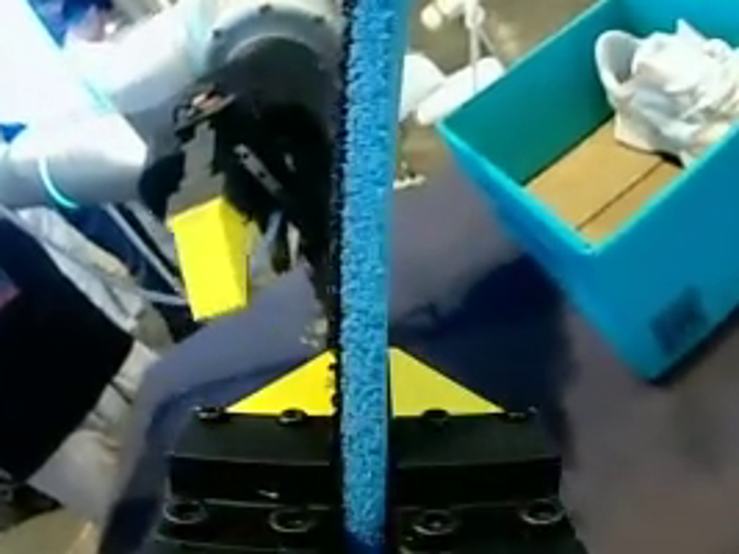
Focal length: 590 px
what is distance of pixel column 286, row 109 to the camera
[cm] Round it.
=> Around 27 cm.
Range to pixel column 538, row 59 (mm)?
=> Around 629 mm.
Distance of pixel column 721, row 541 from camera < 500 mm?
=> Yes.
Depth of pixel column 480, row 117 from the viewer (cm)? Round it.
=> Around 65 cm.
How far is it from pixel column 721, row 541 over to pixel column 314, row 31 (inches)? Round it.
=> Around 16 in.
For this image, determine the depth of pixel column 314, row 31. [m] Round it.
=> Around 0.33 m.
